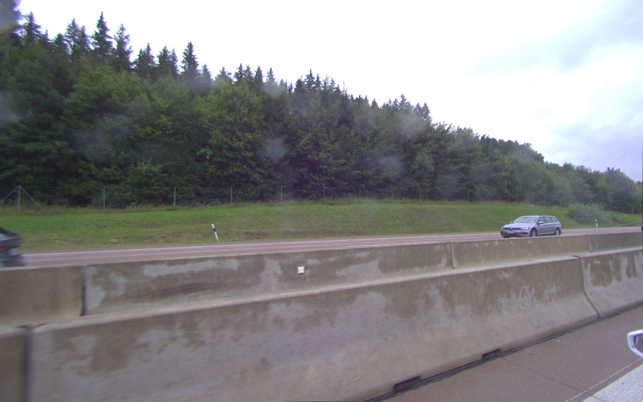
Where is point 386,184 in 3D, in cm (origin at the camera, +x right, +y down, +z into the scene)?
(832, -238, 4393)

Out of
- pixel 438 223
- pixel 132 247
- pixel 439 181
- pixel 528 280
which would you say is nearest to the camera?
pixel 528 280

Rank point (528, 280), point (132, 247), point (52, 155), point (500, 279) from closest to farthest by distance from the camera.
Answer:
1. point (500, 279)
2. point (528, 280)
3. point (132, 247)
4. point (52, 155)

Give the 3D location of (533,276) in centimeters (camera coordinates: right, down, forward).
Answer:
(261, 87, 411)

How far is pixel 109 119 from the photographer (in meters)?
26.8

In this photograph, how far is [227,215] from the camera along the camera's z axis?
26.5 m

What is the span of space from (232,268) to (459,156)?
5152 centimetres

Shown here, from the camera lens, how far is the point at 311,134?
37.5m

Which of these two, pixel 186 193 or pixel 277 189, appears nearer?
pixel 186 193

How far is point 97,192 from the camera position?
28.7 m

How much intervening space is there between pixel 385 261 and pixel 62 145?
1205 inches

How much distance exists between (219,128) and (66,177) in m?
13.3

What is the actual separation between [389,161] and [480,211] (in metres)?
13.5

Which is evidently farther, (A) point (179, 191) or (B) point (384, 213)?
(B) point (384, 213)

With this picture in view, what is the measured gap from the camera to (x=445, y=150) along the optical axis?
154 feet

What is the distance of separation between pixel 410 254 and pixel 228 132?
2958cm

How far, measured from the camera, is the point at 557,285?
173 inches

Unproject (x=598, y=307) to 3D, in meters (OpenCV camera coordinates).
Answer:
(3.88, 1.40, 4.65)

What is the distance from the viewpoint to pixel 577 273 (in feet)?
15.4

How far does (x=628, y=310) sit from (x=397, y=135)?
144 ft

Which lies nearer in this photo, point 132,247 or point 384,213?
point 132,247

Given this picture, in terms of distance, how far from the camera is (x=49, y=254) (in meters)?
4.92

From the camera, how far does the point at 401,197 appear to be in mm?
41852
